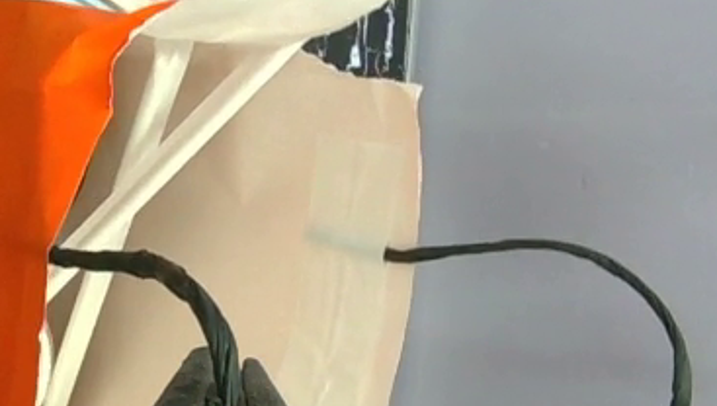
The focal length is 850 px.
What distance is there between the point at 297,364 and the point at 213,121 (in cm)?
9.3

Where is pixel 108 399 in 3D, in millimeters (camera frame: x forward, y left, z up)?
(285, 88, -69)

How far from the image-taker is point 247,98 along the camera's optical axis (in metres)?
0.278

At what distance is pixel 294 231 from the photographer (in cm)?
30.2

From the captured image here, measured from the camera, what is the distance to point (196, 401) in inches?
4.39

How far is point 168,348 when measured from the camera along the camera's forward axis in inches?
11.35

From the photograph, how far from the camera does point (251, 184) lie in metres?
0.302

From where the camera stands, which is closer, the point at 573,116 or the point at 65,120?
the point at 65,120

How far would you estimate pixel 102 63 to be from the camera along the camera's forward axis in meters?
0.263

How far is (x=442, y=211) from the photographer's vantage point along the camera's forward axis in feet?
2.686

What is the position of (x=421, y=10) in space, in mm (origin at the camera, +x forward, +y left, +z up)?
(844, -56, 183)

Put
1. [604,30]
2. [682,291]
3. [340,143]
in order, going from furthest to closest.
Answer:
[604,30]
[682,291]
[340,143]

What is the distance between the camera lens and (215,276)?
0.303 metres

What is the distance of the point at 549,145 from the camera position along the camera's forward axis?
29.92 inches

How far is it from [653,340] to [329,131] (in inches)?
19.35

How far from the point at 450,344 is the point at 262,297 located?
52.5cm

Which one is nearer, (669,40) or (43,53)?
(43,53)

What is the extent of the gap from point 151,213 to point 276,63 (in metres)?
0.075

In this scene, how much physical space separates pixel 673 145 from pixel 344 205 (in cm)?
47.7

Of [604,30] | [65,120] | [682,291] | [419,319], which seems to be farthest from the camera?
[419,319]

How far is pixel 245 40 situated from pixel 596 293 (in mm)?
533

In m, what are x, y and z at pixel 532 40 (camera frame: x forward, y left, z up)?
(0.777, -0.147, 0.141)

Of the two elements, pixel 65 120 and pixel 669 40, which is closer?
pixel 65 120
